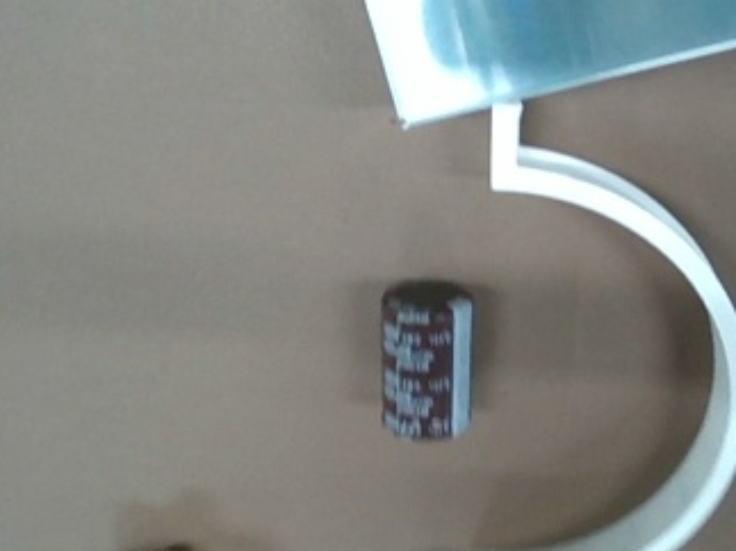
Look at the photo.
How far away does the surface at column 459, row 522 sit from the point where this was shot (centimeters)?
Roughly 33.3 cm.

Find out if the surface at column 386, row 251 is farther than 14 cm from the camera
(Y/N)
Y

Can you tell me which is farther away, the surface at column 117, row 417 or the surface at column 251, row 7?
The more distant is the surface at column 117, row 417.

Give the depth of the surface at column 591, row 237 relative to the camera. I need it in centimeters.
That's 28.5 cm.

